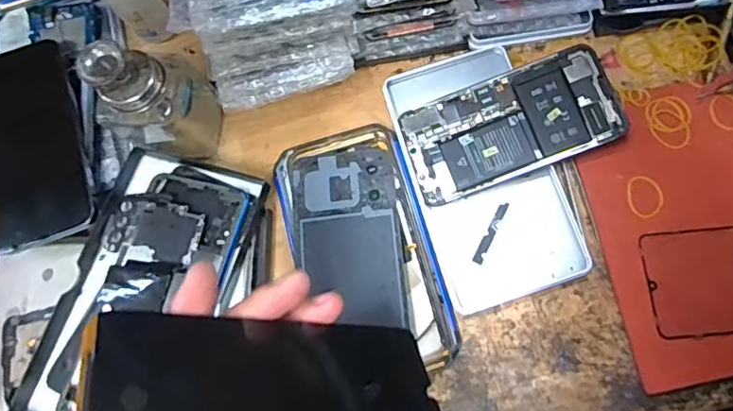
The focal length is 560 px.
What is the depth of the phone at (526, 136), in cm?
41.3
